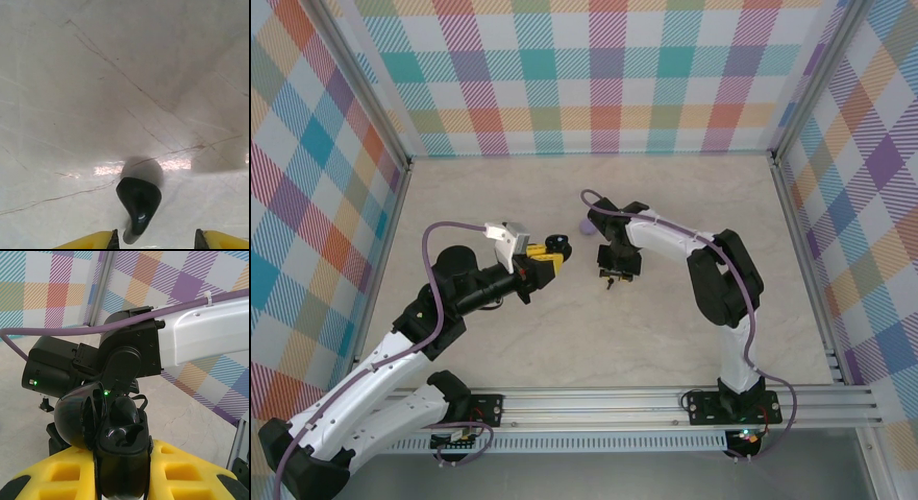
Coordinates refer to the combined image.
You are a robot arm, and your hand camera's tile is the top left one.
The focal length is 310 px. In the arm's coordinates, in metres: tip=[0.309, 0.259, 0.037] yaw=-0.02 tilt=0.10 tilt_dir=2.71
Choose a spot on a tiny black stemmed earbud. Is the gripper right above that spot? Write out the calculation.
Tiny black stemmed earbud: at (138, 204)
Spot straight below the gripper: (160, 206)
Gap right in the picture ≈ -0.007 m
Gap up in the picture ≈ 0.003 m
Picture right, in the arm's axes = (cos(yaw), sin(yaw)) = (cos(-0.02), sin(-0.02)) = (1.000, -0.020)
Picture up, in the arm's axes = (-sin(yaw), cos(yaw)) = (0.020, 1.000)
Move = gap right × picture right + gap up × picture up = -0.007 × (1.000, -0.020) + 0.003 × (0.020, 1.000) = (-0.007, 0.003) m
Target = tip + move = (0.309, 0.259) + (-0.007, 0.003) = (0.302, 0.262) m
Length of the move = √((-0.007)² + 0.003²) = 0.008 m
Lined up (within 0.02 m)? 0.008 < 0.02, so yes
